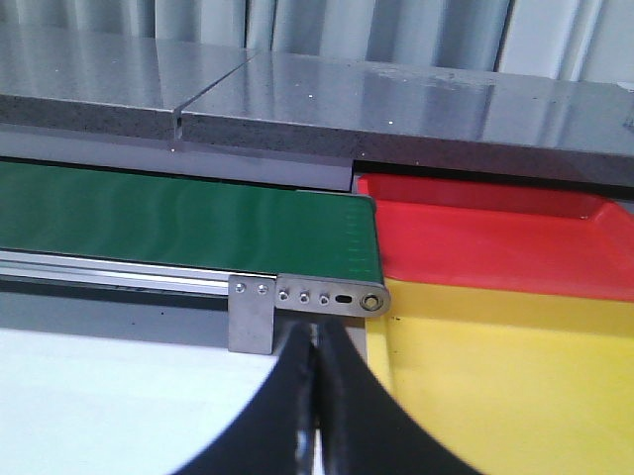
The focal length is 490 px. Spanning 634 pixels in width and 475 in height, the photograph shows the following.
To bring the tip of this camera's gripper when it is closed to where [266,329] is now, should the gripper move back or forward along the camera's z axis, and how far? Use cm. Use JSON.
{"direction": "forward", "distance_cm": 24.1}

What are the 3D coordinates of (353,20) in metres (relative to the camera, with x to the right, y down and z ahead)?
(0.093, -0.491, 1.170)

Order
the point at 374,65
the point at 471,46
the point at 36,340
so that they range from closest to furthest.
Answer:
the point at 36,340 < the point at 374,65 < the point at 471,46

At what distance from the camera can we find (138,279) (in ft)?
1.127

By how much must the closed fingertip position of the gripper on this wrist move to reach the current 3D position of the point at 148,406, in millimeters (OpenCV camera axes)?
(-110, 84, 200)

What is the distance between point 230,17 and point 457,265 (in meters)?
0.898

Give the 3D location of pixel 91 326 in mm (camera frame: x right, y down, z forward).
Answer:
(-173, 78, 381)

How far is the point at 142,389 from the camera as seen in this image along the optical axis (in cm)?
32.9

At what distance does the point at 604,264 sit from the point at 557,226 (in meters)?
0.088

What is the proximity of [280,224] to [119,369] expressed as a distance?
0.163 meters

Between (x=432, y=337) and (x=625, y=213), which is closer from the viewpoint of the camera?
(x=432, y=337)

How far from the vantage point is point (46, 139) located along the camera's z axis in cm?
63.2

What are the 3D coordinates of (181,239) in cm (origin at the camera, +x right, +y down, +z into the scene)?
(-10.1, 1.1, 37.1)

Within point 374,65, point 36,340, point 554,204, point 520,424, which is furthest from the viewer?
point 374,65

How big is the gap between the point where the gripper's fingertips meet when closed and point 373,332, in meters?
0.243

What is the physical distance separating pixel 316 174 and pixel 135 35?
81.1 centimetres

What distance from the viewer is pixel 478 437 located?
12.26 inches

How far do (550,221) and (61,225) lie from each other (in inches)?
21.50

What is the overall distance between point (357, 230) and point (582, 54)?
998 mm

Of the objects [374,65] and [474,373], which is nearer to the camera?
[474,373]

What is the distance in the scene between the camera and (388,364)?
1.083ft

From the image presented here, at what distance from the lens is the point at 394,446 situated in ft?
0.217

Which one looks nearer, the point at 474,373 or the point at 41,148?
the point at 474,373

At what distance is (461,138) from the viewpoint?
1.943 feet

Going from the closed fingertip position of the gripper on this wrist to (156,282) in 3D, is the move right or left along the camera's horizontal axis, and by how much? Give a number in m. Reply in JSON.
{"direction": "left", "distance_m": 0.114}

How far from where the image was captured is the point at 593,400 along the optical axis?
34.8cm

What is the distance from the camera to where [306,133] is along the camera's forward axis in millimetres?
596
